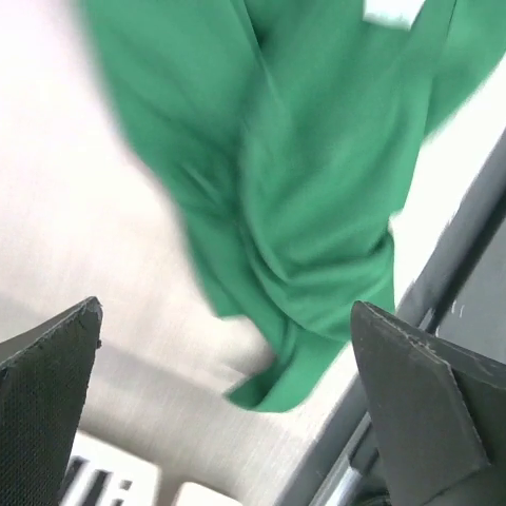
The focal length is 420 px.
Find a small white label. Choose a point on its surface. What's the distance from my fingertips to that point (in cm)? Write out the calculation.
Where the fingertips would meet: at (229, 306), depth ≈ 14.9 cm
Small white label: at (380, 15), depth ≈ 23.8 cm
Forward = object depth − fingertip depth = 23.8 − 14.9 = 8.9 cm
Right of the fingertips ≈ 8.5 cm
Down from the fingertips ≈ -15.7 cm
Straight-line distance = √(forward² + right² + down²) = √(8.9² + 8.5² + (-15.7)²) = 19.9 cm
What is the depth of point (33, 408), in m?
0.096
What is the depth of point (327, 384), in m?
0.325
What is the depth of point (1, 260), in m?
0.317
